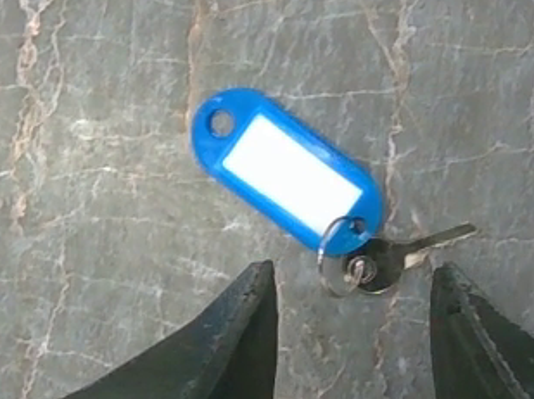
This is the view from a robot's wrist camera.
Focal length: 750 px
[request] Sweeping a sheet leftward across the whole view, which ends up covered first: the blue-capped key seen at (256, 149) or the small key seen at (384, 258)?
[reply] the small key
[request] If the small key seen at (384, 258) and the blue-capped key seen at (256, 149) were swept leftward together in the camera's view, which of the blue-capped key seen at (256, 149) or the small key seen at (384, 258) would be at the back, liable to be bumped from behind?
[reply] the small key
